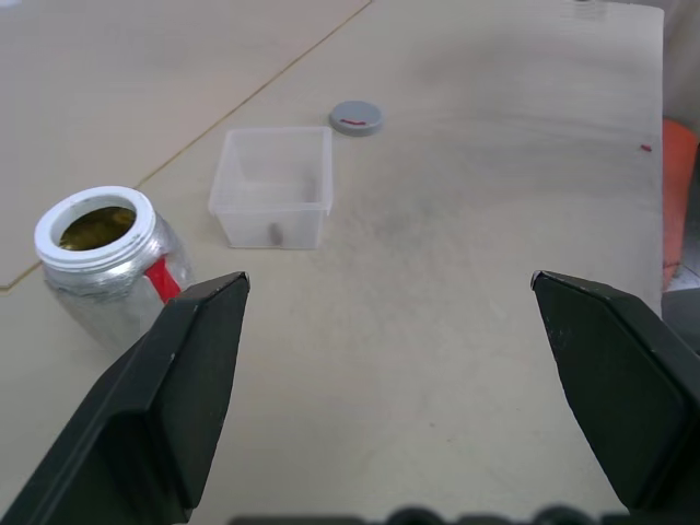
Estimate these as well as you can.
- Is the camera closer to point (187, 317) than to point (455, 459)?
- yes
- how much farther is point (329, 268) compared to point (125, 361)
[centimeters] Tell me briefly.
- by 23.9 cm
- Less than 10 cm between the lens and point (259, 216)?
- no
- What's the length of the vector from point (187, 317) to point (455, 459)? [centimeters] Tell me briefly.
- roughly 19.8 cm
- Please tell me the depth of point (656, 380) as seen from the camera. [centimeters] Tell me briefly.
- Looks like 6.3 cm.
